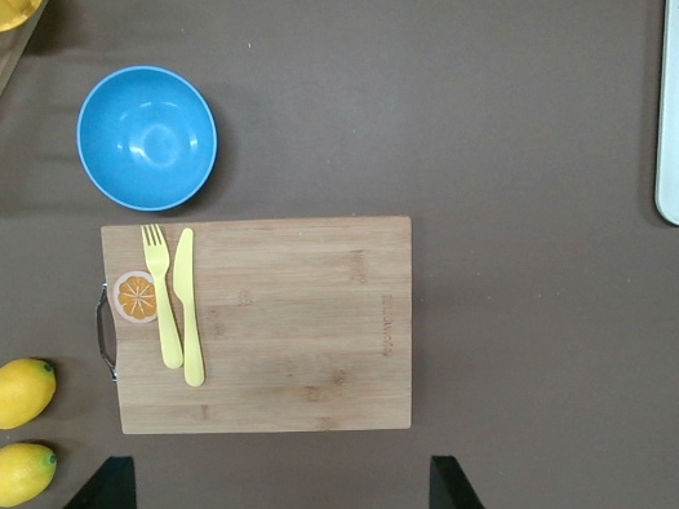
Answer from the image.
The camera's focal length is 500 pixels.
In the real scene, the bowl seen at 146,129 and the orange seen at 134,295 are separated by 17.3 centimeters, point to point.
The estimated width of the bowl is 13.1 centimeters.
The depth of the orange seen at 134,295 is 53.8 centimeters.
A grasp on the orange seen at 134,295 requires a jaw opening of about 4.5 centimeters.
